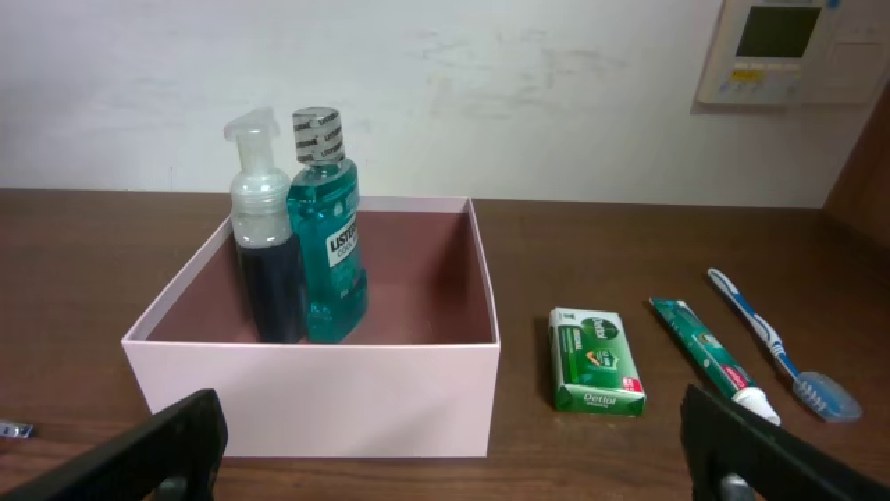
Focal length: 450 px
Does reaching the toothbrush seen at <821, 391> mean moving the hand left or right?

right

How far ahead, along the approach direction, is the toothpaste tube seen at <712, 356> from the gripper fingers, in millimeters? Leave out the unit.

201

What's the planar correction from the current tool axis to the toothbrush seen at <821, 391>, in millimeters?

right by 265, down by 150

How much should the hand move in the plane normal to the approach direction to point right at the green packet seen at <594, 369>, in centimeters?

right by 10.4, down by 13.2

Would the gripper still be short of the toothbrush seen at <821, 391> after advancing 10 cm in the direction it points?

Yes

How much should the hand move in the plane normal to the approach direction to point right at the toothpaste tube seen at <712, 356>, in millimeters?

right by 202, down by 141

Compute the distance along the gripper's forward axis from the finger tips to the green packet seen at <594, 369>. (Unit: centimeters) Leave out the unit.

17.5

